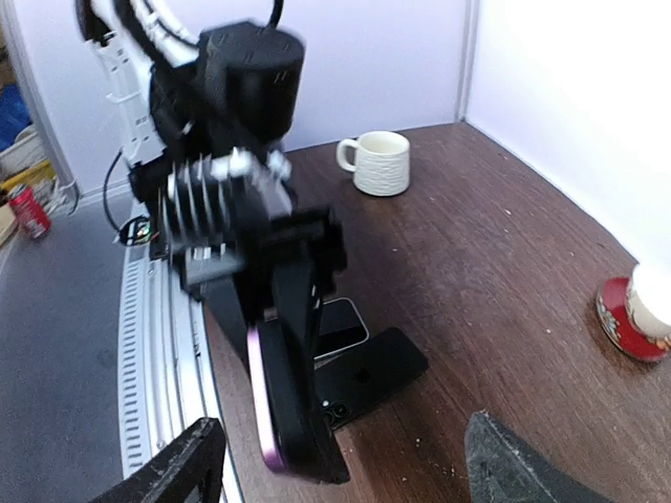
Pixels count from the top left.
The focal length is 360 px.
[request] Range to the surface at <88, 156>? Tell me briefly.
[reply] Depth: 0.623 meters.
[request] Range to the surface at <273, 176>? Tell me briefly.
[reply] Depth: 0.217 meters.
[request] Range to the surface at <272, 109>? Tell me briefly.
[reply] Depth: 0.188 meters.
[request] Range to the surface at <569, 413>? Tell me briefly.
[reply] Depth: 0.323 meters.
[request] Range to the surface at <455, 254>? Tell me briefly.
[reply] Depth: 0.517 meters.
